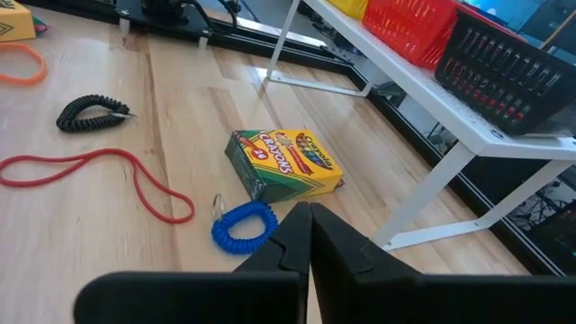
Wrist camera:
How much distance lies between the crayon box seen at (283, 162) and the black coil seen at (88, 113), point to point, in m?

roughly 0.180 m

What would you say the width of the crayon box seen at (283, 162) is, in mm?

roughly 108 mm

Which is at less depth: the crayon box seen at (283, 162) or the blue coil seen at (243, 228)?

the blue coil

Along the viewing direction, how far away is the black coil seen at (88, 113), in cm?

roughly 25.9 cm

